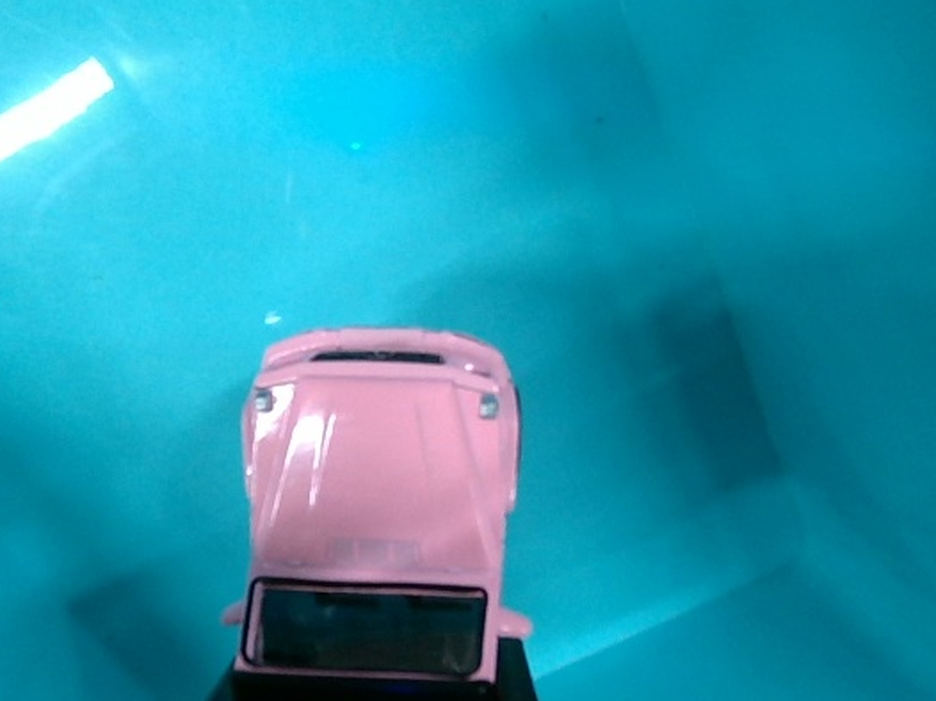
- the pink jeep toy width (real): 2 inches
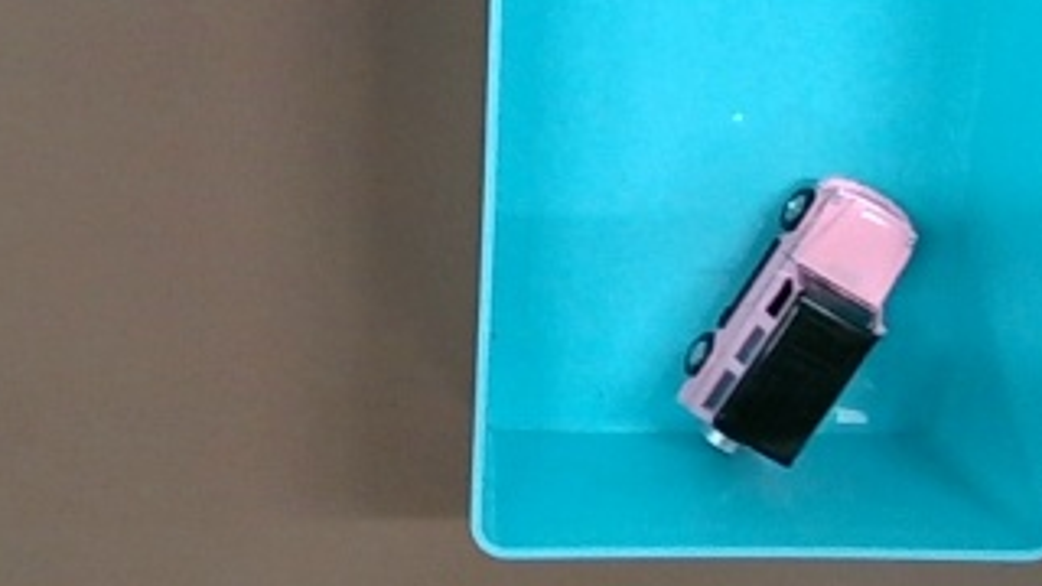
- the pink jeep width (real): 2 inches
